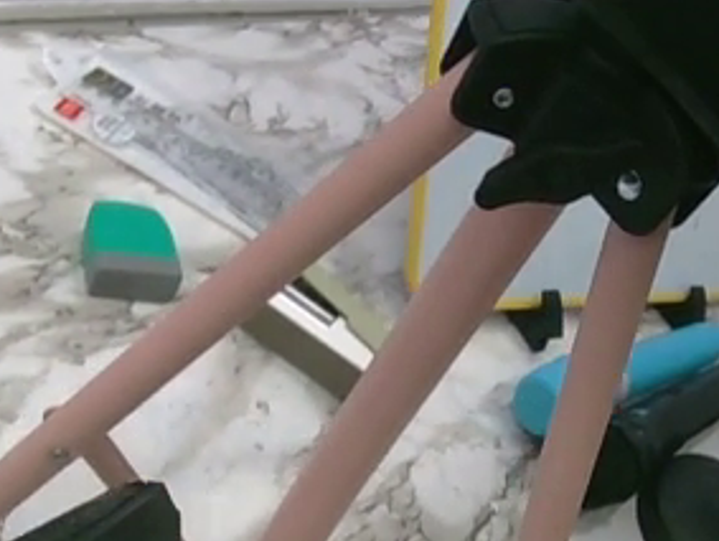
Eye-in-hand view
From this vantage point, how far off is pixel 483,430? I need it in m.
0.560 m or so.
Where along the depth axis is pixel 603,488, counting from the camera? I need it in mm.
Maybe 530 mm.
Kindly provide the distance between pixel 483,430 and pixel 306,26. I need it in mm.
Somewhere around 373 mm.
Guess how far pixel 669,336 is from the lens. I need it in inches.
I'd estimate 25.8 in.
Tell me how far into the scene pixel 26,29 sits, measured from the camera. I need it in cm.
About 64.6 cm from the camera.
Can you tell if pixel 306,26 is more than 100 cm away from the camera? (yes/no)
no
